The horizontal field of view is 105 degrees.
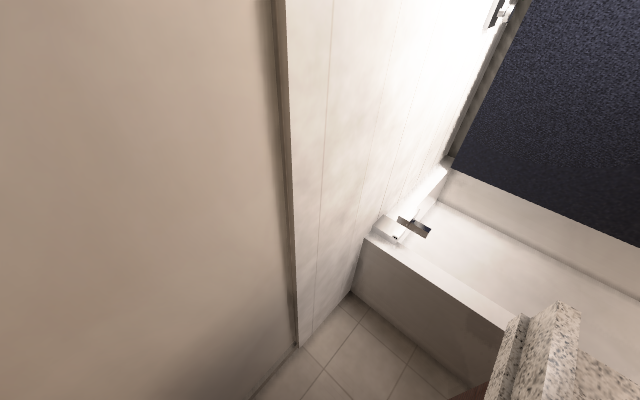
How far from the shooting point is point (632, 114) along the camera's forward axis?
0.99 m

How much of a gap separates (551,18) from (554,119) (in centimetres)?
41.6

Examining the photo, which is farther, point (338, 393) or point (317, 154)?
point (338, 393)

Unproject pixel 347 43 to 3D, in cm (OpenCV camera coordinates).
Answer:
(5.0, -28.4, 45.2)

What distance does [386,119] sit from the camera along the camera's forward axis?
0.73m

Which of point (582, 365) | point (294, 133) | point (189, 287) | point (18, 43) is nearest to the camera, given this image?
point (18, 43)

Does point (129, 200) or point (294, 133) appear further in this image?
point (294, 133)

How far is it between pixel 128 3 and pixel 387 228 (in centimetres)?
111.3

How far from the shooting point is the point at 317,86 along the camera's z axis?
17.64 inches

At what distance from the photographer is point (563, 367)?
0.45m

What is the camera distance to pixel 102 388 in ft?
1.48

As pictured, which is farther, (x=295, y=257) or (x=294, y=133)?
(x=295, y=257)

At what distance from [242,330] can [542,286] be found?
5.287 feet

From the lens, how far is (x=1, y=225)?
0.25 metres

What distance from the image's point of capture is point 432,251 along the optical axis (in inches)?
60.46

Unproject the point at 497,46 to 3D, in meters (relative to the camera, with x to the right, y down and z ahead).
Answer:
(0.947, -0.819, 1.330)

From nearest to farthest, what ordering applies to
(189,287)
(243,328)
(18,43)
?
(18,43) → (189,287) → (243,328)

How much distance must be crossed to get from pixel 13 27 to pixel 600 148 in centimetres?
173.0

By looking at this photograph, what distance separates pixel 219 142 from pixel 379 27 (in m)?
0.39

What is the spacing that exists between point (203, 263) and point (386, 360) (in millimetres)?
1187

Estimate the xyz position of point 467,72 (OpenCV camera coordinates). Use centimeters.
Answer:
(67.8, -58.6, 114.7)

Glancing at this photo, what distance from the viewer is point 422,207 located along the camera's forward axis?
4.996 feet

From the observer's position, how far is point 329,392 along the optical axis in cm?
116.5
